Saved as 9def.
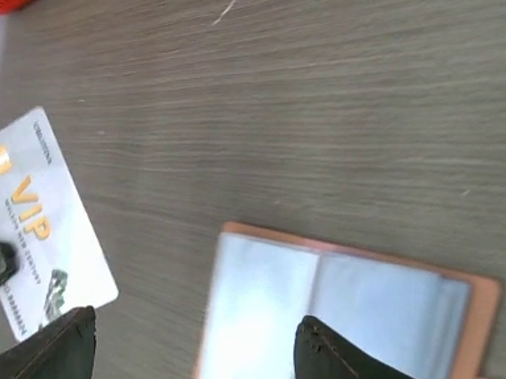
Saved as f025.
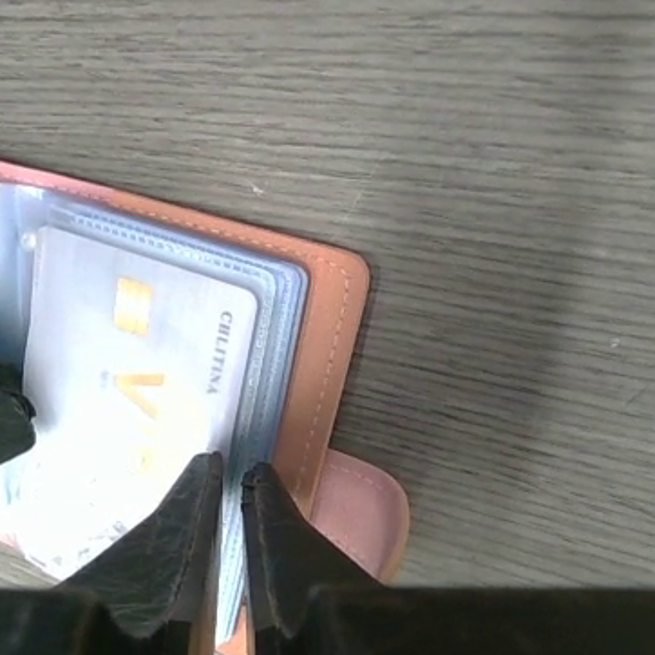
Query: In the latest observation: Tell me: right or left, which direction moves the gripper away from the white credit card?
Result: right
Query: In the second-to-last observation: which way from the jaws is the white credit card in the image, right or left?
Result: left
